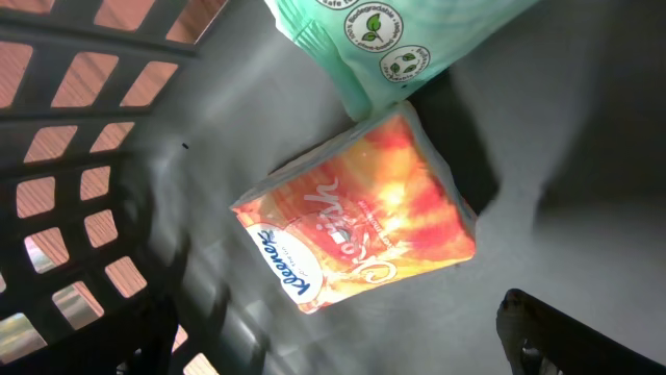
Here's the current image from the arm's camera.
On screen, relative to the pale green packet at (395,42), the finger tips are lower.
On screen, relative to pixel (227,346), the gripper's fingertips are higher.
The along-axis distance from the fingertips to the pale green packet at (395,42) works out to 2.4 centimeters.
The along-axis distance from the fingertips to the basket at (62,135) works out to 4.9 centimeters.
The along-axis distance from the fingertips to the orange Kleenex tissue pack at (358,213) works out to 2.0 centimeters.
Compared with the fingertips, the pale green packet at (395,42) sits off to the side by 1.6 centimeters right.
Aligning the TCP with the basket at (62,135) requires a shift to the left.
